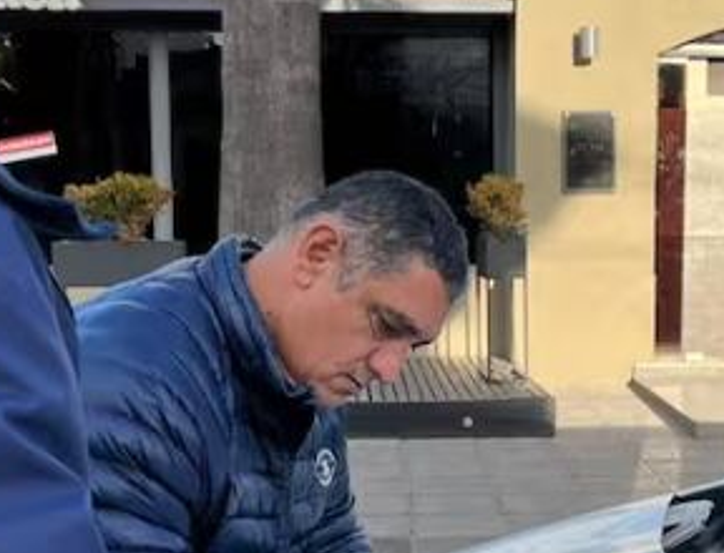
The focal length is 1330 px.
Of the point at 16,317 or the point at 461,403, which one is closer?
the point at 16,317

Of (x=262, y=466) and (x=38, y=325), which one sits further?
(x=262, y=466)

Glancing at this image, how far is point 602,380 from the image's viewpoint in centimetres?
1075

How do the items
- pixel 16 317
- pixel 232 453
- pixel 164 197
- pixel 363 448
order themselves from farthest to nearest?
pixel 164 197
pixel 363 448
pixel 232 453
pixel 16 317

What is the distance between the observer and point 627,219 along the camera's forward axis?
10693mm

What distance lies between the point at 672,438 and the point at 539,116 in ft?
10.3

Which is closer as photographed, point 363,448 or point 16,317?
point 16,317

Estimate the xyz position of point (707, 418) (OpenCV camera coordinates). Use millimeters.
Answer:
(2272, 934, 8725)

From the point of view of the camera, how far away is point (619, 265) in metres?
10.7

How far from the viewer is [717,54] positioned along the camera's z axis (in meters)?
10.7

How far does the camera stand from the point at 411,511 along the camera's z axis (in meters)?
6.68

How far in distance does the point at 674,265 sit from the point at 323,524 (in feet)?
30.1

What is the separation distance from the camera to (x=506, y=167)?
1125 centimetres

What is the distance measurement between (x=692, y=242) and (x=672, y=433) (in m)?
2.66

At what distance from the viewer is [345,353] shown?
6.53 ft

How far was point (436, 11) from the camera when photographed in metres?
10.7

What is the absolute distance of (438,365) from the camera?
32.9ft

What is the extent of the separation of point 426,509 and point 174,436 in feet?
16.5

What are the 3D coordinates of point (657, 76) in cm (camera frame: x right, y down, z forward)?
(237, -160, 1066)

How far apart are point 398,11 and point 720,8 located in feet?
8.38

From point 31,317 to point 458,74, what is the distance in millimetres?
11155

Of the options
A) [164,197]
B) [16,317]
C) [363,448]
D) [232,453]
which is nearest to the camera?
[16,317]

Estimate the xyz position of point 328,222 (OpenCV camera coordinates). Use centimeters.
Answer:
(-5, -8, 198)
